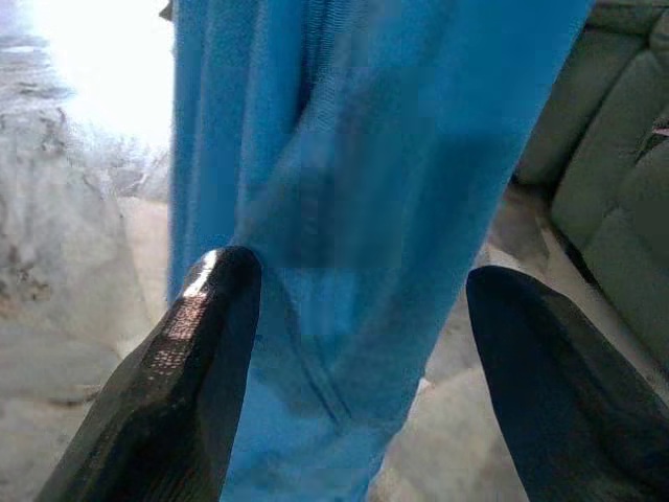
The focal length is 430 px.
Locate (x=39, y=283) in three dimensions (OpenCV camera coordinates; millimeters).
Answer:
(-594, 65, 833)

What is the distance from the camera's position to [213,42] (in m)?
0.086

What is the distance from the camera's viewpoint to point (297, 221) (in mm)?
97

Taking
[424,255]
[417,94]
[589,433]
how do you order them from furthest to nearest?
[424,255]
[417,94]
[589,433]

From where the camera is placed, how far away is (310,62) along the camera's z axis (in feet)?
0.283

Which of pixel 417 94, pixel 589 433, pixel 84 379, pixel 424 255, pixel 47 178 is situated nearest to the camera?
pixel 589 433

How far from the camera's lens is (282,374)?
0.382 feet

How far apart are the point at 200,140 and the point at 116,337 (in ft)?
2.682

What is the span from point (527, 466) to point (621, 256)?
3.457 feet

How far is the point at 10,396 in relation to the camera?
27.51 inches

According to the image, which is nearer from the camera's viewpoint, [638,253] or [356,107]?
[356,107]

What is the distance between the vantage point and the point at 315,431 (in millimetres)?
131

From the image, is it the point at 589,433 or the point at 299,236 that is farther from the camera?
the point at 299,236

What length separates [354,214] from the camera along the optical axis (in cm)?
9.5

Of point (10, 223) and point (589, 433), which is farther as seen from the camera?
point (10, 223)

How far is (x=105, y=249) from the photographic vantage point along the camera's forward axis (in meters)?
0.908

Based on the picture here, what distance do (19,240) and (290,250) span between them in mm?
1032

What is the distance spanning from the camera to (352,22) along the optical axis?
79 mm

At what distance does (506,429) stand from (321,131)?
0.071 m

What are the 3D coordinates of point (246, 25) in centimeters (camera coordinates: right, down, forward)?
(-1.8, -4.4, 8.2)

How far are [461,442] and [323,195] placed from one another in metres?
0.799

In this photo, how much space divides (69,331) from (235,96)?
86.7 cm

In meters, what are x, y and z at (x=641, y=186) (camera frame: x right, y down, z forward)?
(0.621, -0.132, 0.857)
